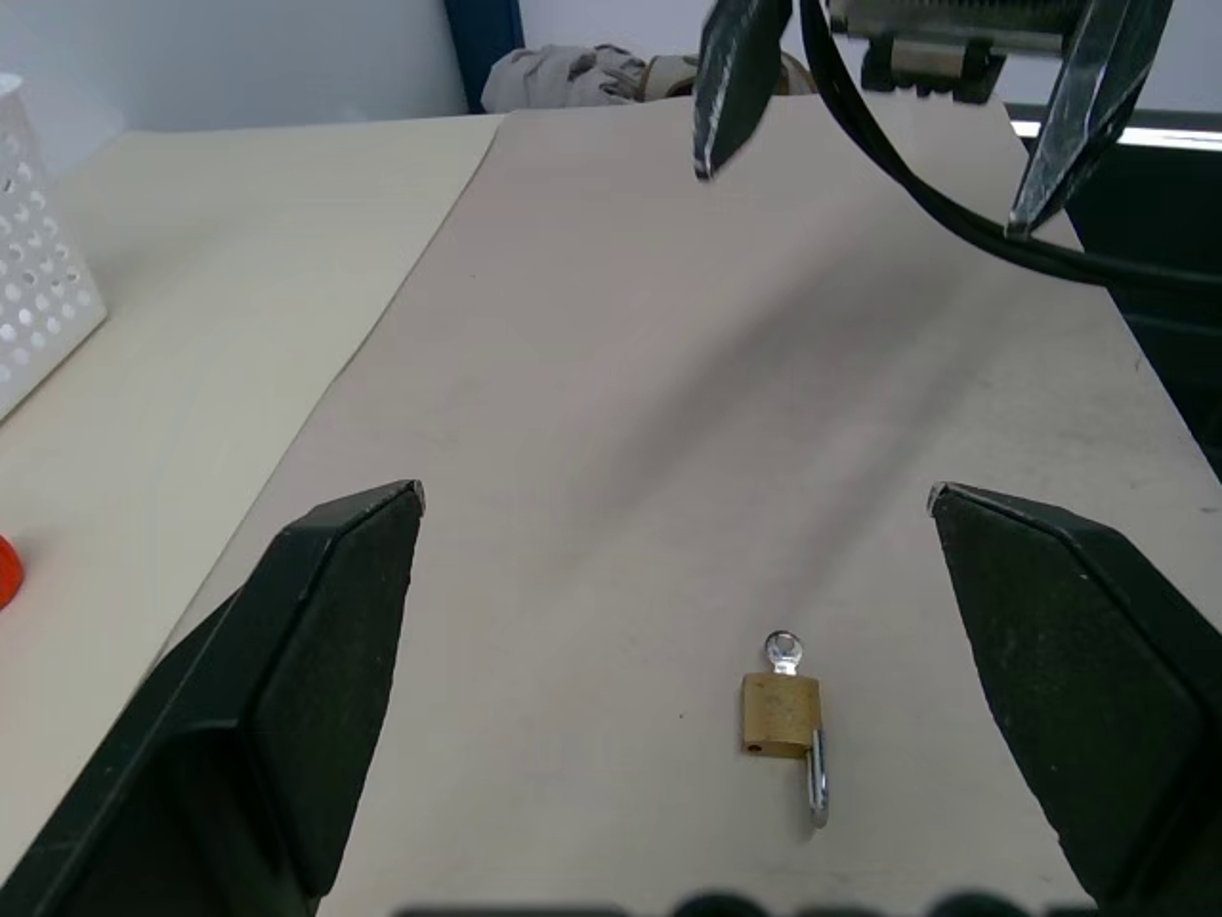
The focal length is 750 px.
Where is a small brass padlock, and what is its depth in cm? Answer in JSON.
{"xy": [783, 715], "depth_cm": 22.3}
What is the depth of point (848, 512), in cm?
28.3
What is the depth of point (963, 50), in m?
0.180
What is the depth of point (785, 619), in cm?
25.3
